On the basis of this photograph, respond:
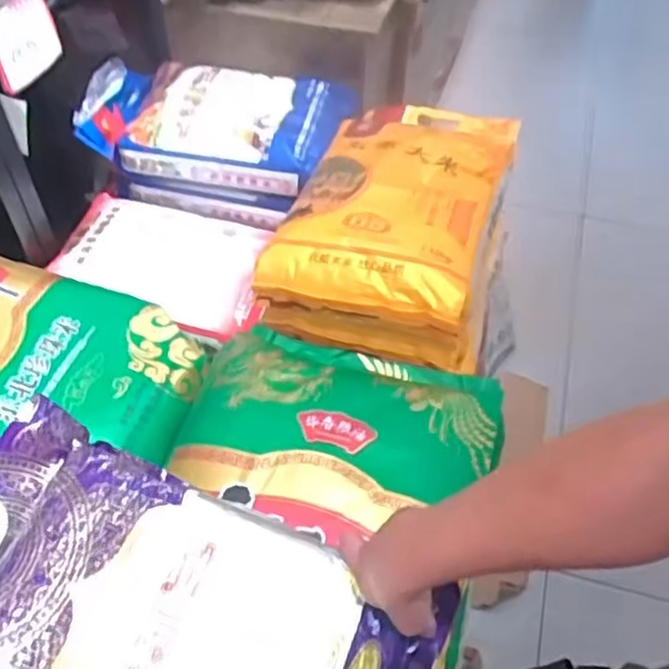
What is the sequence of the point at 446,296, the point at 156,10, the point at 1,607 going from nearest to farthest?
1. the point at 1,607
2. the point at 446,296
3. the point at 156,10

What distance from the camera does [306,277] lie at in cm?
92.7

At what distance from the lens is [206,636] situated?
603 mm

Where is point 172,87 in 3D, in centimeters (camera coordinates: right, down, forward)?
(-31.0, -47.2, 135.2)

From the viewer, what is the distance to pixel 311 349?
972 millimetres

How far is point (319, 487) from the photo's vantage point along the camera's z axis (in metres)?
0.758

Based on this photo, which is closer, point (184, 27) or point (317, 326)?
point (317, 326)

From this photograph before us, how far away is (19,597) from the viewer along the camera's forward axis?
0.607 metres

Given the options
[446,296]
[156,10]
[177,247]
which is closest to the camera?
[446,296]

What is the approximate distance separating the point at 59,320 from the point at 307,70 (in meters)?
0.833

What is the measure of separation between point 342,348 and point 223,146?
523mm

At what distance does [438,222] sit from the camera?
0.966 meters

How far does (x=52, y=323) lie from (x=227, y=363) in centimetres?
26.4

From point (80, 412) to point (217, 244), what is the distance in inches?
17.78

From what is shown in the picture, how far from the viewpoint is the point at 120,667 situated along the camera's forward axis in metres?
0.581

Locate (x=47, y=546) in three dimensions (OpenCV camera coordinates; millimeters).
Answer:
(-257, 190, 634)

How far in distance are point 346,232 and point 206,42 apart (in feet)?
2.527

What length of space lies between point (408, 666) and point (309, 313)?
0.474 m

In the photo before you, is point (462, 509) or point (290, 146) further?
point (290, 146)

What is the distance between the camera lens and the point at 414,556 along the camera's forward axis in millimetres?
512

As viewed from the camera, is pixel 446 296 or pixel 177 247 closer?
pixel 446 296

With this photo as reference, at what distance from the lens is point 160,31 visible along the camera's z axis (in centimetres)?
145.7

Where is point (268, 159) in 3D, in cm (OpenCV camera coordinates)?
(-12.2, -32.0, 129.4)
